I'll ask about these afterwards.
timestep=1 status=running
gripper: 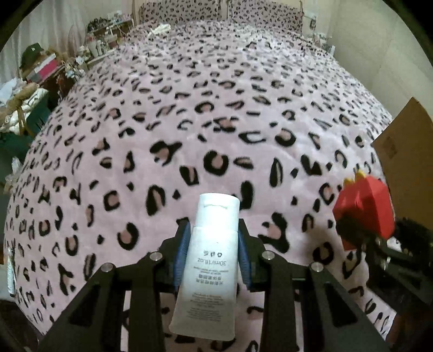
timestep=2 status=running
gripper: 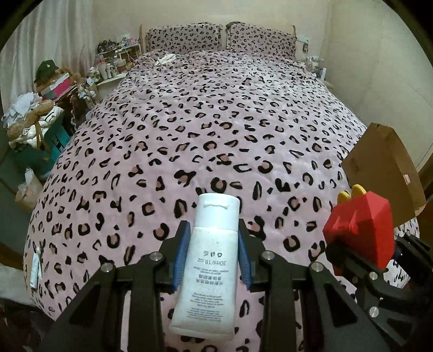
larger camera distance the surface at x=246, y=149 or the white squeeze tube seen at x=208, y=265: the surface at x=246, y=149
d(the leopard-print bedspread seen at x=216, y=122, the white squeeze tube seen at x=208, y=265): 443 mm
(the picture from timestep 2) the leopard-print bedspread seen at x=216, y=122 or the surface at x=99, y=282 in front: the surface at x=99, y=282
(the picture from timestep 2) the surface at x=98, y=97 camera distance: 1227 mm
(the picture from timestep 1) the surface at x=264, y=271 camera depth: 69 mm
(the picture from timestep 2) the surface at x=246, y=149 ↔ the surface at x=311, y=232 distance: 246 mm
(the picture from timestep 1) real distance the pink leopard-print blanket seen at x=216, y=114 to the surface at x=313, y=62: 622 mm
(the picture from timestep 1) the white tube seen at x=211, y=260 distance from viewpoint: 86 mm
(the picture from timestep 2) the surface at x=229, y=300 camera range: 78 mm
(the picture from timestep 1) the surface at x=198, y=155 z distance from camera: 222 mm
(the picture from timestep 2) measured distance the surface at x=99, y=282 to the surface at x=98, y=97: 1831 mm
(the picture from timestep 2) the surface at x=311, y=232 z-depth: 281 mm
